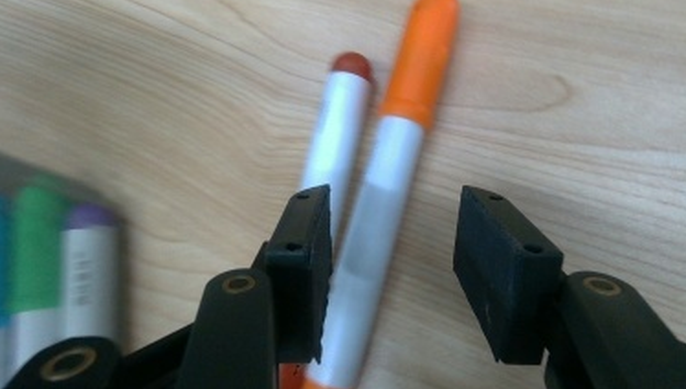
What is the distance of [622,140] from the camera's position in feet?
0.38

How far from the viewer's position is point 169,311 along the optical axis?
0.14 m

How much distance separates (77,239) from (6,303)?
0.03 m

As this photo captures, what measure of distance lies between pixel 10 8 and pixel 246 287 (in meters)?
0.22

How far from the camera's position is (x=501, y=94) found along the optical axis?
0.13m

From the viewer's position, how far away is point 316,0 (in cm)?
15.4

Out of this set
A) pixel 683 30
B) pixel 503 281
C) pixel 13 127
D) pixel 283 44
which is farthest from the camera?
pixel 13 127

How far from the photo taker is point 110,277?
14.2cm

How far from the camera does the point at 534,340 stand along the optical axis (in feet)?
0.24

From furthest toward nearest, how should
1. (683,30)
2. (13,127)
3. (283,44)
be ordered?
(13,127)
(283,44)
(683,30)

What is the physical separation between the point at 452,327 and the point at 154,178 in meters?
0.12

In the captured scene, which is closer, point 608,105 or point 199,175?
point 608,105

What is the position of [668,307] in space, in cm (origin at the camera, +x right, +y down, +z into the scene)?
(8.9, 3.1, 10.6)

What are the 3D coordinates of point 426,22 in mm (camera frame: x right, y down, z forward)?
(26, -53, 124)

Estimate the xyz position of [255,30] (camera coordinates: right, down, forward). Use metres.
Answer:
(-0.034, -0.065, 0.159)

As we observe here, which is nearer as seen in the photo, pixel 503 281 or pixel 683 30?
pixel 503 281

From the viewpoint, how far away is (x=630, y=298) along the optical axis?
0.208 ft

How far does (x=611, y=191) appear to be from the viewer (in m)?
0.12

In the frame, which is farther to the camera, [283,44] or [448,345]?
[283,44]

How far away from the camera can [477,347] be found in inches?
4.57

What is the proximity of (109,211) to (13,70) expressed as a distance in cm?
10.2

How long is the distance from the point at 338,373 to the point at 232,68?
11.8 cm

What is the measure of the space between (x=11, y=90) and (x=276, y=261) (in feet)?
0.63
